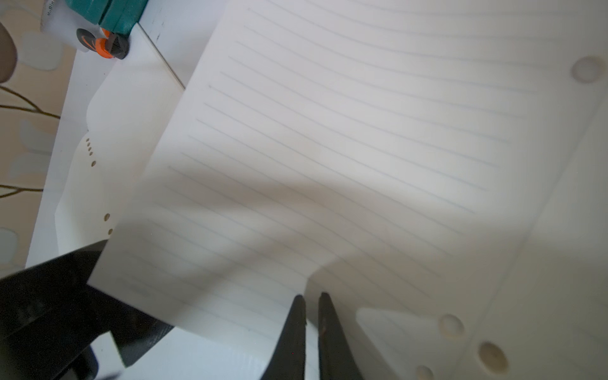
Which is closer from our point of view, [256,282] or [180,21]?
[256,282]

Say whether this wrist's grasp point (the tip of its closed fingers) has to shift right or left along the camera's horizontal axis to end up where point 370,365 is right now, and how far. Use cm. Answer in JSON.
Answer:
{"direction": "right", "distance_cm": 2.5}

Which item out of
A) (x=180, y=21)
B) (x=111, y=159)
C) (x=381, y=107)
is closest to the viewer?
(x=381, y=107)

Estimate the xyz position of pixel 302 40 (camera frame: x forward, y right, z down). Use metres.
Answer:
(0.112, -0.001, -0.073)

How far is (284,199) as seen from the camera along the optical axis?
0.106 metres

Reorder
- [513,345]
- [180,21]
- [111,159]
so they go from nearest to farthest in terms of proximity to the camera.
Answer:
[513,345], [180,21], [111,159]

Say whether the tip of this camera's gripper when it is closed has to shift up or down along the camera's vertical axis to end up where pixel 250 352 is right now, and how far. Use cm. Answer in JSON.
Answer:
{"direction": "down", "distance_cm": 3.1}

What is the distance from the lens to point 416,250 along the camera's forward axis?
0.082 metres

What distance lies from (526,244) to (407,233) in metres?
0.034

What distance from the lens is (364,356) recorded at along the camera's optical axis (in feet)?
0.284

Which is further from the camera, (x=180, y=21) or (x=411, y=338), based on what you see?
(x=180, y=21)

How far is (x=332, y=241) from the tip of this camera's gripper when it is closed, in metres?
0.031

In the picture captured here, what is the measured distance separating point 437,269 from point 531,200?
0.035m

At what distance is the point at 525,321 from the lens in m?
0.065

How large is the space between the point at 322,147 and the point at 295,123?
0.019 metres

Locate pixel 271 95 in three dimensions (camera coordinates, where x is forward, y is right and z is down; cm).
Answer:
(11.4, -1.8, -4.6)

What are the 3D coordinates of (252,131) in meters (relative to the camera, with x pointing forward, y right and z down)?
(0.115, -0.029, -0.029)

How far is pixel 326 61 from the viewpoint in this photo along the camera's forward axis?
0.106 m

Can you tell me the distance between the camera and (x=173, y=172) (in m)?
0.122

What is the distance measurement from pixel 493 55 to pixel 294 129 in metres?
0.082

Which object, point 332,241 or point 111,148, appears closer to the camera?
point 332,241

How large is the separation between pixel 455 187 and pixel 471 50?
0.161 ft

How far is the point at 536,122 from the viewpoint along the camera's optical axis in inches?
2.76

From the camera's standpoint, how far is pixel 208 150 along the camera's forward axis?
0.396 ft

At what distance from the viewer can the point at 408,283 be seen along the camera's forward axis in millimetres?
82

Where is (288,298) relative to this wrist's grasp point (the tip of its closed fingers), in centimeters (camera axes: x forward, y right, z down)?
(0.9, -0.9, 0.0)

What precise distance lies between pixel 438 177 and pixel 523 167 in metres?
0.024
